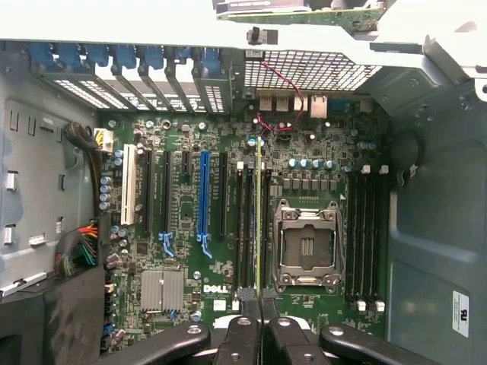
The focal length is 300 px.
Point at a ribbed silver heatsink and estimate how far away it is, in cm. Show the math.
Pixel: (162, 290)
Edge pixels: (140, 289), (183, 291)
Size in pixels = sqrt((183 - 140)^2 + (291 - 289)^2) = 43 px
True size ≈ 4.5 cm
Distance from the camera = focal length * true size / size in pixels = 300 * 4.5 / 43 = 31.4 cm
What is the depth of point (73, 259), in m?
0.300
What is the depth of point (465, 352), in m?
0.220
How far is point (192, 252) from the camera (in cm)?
33.2
